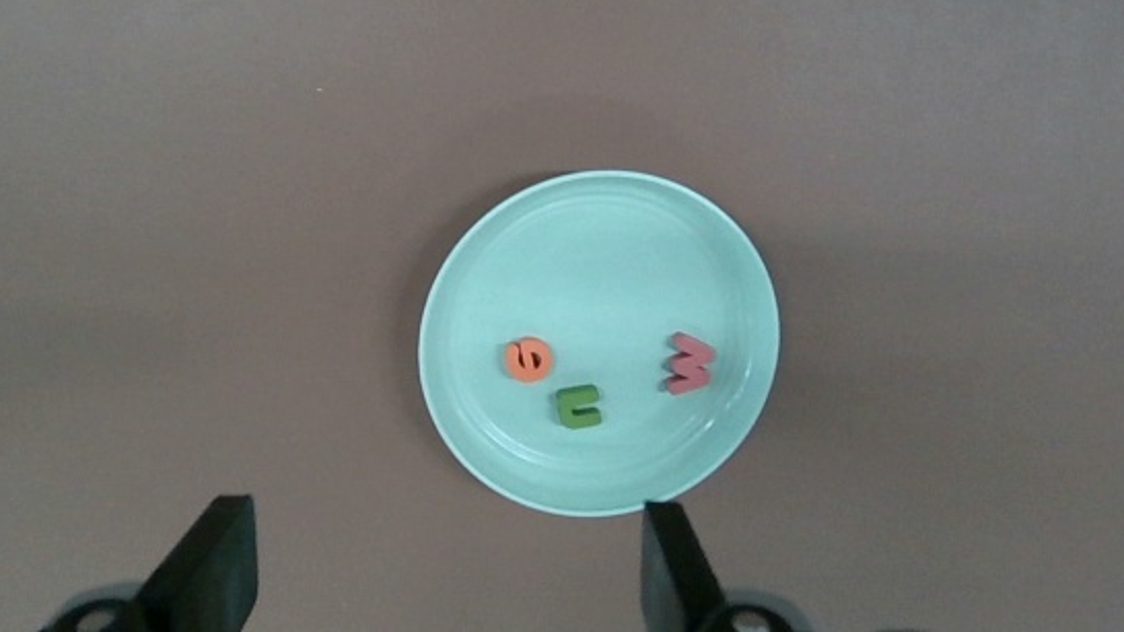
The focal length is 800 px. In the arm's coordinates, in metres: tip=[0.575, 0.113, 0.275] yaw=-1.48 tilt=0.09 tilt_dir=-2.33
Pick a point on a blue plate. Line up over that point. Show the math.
Blue plate: at (600, 266)
Where the gripper would land: (452, 265)
Gap right in the image ≈ 0.082 m
Gap up in the image ≈ -0.007 m
Image right, in the arm's axes = (cos(yaw), sin(yaw)) = (cos(-1.48), sin(-1.48)) = (0.091, -0.996)
Image up, in the arm's axes = (-sin(yaw), cos(yaw)) = (0.996, 0.091)
Move = gap right × image right + gap up × image up = 0.082 × (0.091, -0.996) + (-0.007) × (0.996, 0.091) = (0.000, -0.082) m
Goal = tip + move = (0.575, 0.113) + (0.000, -0.082) = (0.575, 0.031) m
Length of the move = √(0.000² + (-0.082)²) = 0.082 m
Lined up before moving (within 0.02 m)? 0.082 ≥ 0.02, so no
